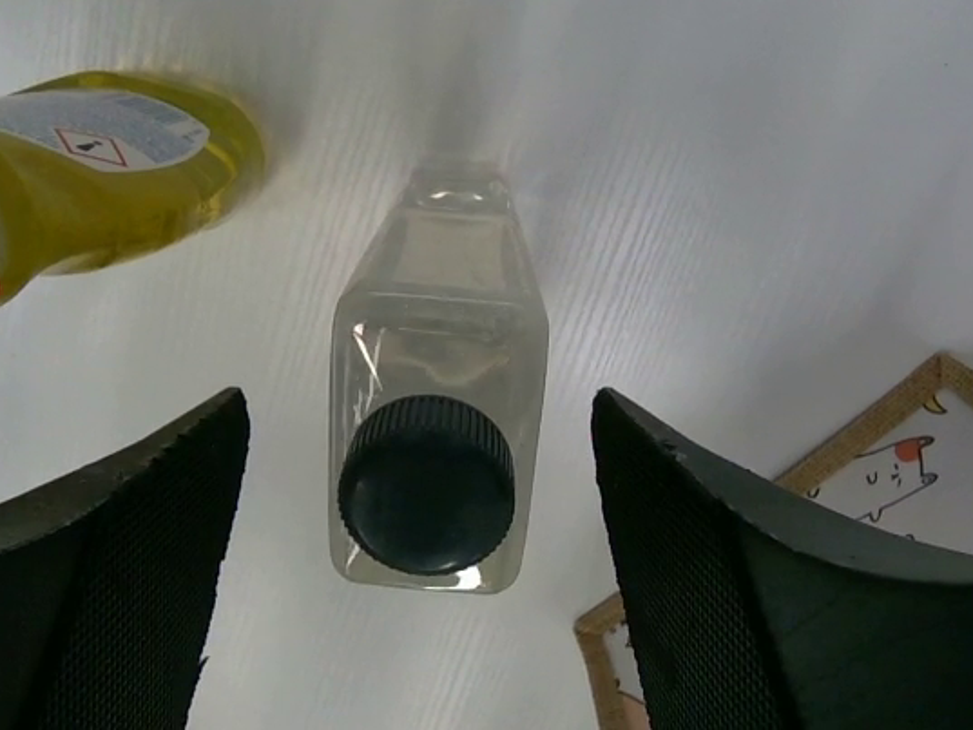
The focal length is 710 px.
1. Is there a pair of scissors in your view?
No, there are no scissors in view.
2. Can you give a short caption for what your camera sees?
Gripper over a clear, dark-capped bottle
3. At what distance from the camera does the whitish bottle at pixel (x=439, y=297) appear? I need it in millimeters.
147 mm
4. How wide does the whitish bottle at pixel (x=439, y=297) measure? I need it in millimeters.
46 mm
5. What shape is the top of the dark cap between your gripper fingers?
Round
